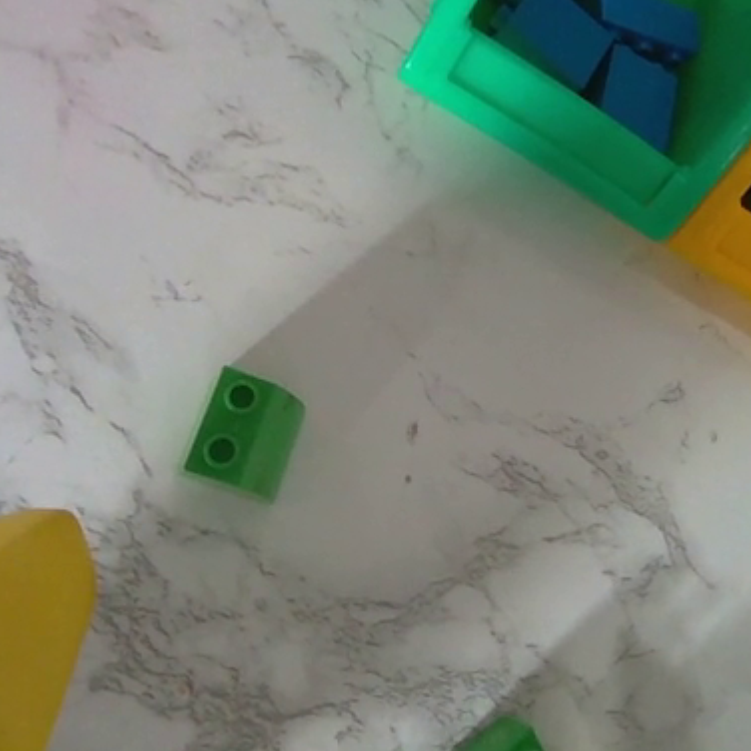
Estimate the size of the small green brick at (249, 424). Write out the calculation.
Actual span: about 3.2 cm
Edge pixels: (227, 487), (266, 380)
Apparent span = sqrt((266 - 227)^2 + (487 - 380)^2) = 114 px
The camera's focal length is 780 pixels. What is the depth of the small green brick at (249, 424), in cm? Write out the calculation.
Depth = focal length * actual span / apparent span = 780 * 3.2 / 114 = 21.9 cm
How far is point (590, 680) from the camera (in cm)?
28.1
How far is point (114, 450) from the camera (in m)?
0.233
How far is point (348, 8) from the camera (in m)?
0.304
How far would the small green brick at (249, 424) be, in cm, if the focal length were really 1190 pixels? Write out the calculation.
Depth = focal length * actual span / apparent span = 1190 * 3.2 / 114 = 33.4 cm
